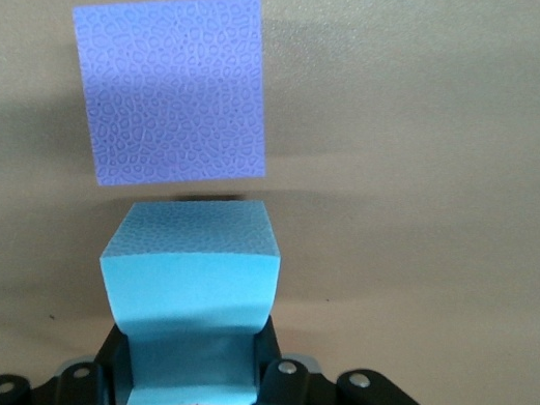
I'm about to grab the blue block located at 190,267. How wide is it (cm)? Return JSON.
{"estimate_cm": 5.4}
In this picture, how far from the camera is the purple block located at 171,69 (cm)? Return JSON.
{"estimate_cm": 12.9}
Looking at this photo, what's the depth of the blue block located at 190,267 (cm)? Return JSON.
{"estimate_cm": 13.3}
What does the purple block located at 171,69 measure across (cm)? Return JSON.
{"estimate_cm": 5.8}
